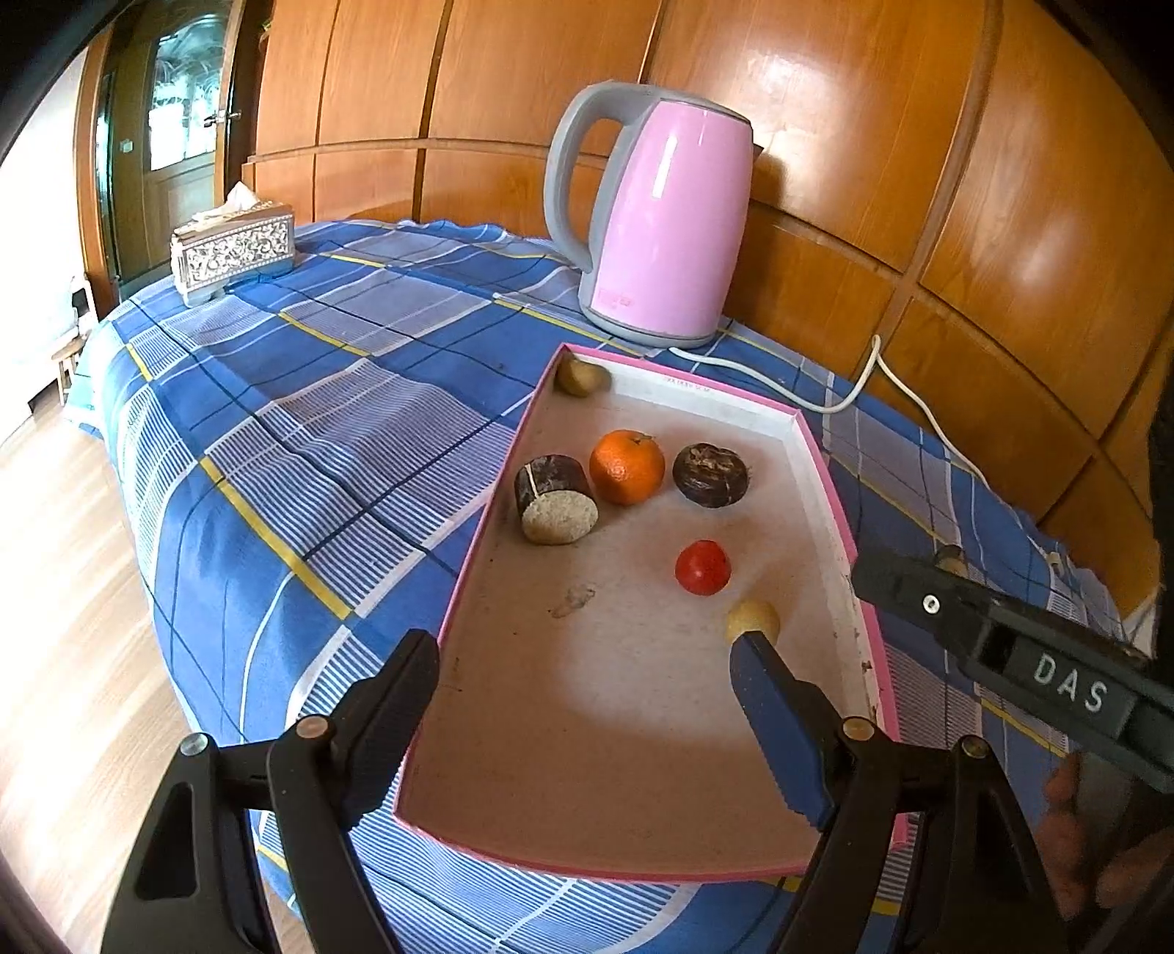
1. When you look at this picture and think about how far things are from the camera, which would you say is nearer, the red tomato or the dark round fruit located at (711,475)? Answer in a sentence.
The red tomato is closer.
2. Depth of the pink kettle from the viewer? Round it. Tell me briefly.
34 centimeters, roughly.
3. If I'm looking through this camera, how far away is the tissue box? Round it. Tell me briefly.
Approximately 37 centimeters.
